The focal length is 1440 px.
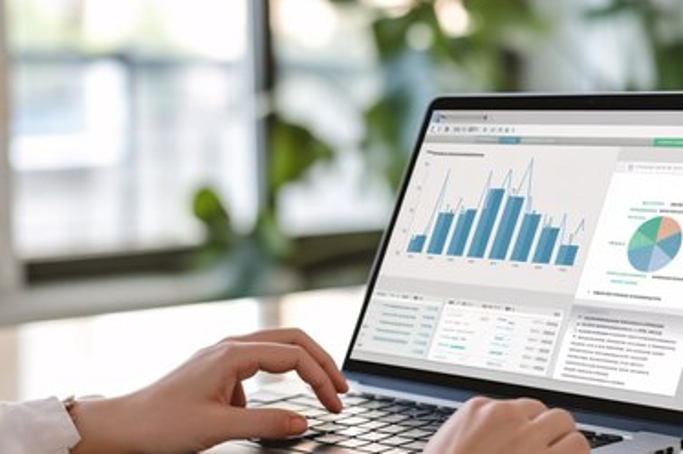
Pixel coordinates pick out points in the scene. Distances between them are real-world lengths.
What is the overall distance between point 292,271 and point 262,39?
0.59m

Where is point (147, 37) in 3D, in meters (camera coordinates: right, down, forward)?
(-0.45, -0.44, 3.39)

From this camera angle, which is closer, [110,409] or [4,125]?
[110,409]

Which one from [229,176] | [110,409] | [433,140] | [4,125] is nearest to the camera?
[110,409]

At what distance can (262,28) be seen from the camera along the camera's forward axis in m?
3.62

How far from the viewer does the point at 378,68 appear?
339cm

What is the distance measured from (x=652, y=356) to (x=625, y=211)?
13cm

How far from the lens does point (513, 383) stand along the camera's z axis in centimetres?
112

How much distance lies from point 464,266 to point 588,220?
0.12 meters

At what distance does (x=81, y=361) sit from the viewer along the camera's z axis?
60.2 inches

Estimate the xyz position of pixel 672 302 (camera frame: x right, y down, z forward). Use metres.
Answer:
(0.24, 0.06, 1.05)

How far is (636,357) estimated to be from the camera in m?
1.05

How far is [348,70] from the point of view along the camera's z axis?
12.7ft

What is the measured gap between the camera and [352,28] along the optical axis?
3.85m

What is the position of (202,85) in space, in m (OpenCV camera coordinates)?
(-0.34, -0.34, 3.54)

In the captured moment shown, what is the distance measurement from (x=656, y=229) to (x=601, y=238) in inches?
1.9

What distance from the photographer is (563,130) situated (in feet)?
3.90

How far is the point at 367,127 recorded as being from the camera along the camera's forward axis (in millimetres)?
3362

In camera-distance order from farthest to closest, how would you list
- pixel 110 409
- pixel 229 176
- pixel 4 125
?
pixel 229 176 > pixel 4 125 > pixel 110 409

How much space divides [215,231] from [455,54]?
27.5 inches

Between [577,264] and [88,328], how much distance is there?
815 mm

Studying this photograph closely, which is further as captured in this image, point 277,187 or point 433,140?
point 277,187

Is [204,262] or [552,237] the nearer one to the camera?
[552,237]
